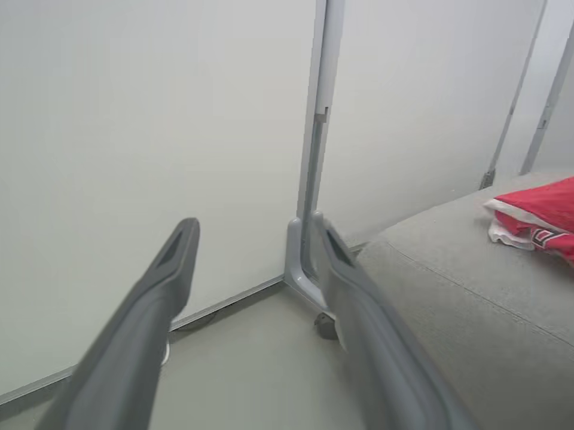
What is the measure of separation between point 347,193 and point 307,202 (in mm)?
146

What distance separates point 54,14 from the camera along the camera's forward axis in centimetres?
30.9

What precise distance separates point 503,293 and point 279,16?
1.755 feet

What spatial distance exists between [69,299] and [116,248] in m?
0.11

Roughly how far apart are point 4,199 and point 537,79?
1.58 metres

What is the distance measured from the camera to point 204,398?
0.55m

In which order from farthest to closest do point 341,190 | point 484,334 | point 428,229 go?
point 341,190 → point 428,229 → point 484,334

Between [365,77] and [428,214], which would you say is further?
[365,77]

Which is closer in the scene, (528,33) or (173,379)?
(173,379)

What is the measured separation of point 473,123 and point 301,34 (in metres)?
0.88

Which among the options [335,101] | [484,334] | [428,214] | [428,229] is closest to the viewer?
[484,334]

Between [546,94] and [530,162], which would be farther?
[530,162]

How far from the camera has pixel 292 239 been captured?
745 millimetres

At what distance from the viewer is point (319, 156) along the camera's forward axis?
69.6 centimetres

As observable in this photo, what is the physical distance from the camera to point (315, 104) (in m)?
0.63

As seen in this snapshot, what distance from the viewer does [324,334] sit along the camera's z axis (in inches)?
27.98

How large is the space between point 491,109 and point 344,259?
4.496 feet

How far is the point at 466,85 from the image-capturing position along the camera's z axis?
3.178 feet

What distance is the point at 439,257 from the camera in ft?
1.39

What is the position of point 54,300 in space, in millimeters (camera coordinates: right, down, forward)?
(-371, 139, 434)

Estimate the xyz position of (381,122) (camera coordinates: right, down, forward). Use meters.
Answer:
(0.249, -0.245, 0.783)

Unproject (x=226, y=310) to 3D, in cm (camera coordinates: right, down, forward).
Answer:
(-15.8, 24.9, 75.7)

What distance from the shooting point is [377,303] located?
7.1 centimetres
